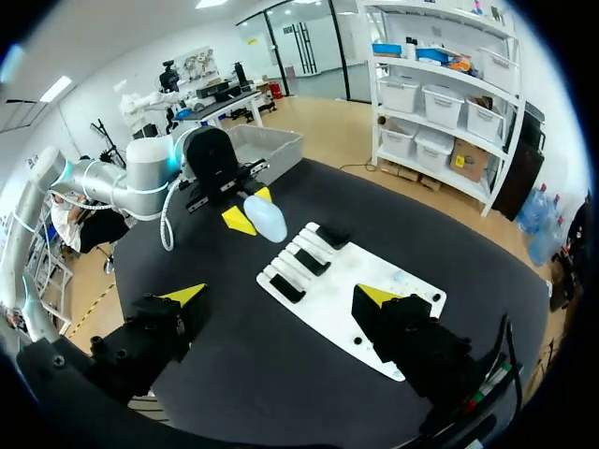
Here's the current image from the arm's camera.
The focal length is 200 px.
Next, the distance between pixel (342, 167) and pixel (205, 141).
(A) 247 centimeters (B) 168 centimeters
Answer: B
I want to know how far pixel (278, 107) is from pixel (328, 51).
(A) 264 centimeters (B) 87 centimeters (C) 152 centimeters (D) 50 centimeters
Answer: C
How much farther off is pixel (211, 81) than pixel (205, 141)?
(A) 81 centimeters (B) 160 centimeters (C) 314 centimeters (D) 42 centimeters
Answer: C
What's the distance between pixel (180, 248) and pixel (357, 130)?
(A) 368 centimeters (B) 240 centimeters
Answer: B
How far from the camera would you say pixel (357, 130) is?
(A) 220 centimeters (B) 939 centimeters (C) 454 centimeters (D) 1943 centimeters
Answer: A
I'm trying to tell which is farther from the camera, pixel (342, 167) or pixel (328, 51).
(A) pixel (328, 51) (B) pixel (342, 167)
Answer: A
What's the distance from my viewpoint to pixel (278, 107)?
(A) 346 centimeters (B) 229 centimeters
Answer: A
